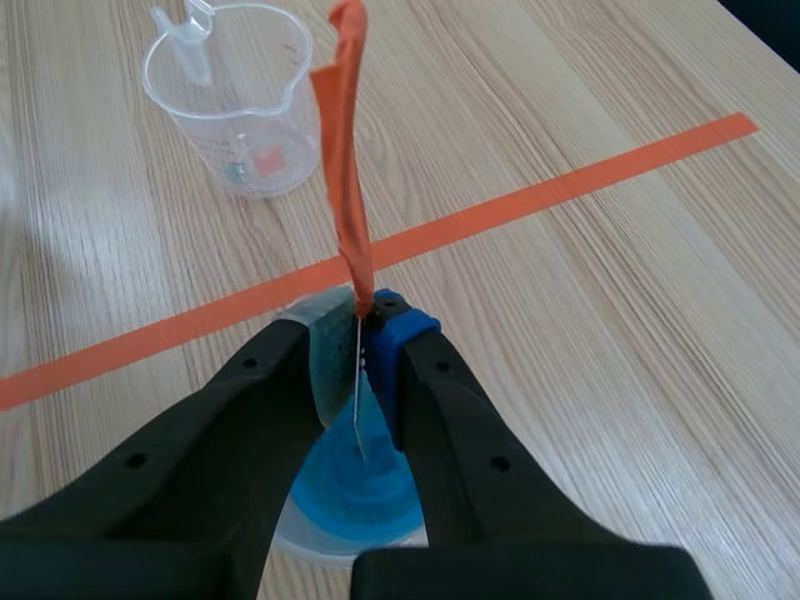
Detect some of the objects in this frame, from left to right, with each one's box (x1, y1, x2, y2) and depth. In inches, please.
1. orange tape strip: [0, 114, 758, 410]; 11.3 in
2. clear plastic measuring cup: [142, 0, 320, 198]; 12.6 in

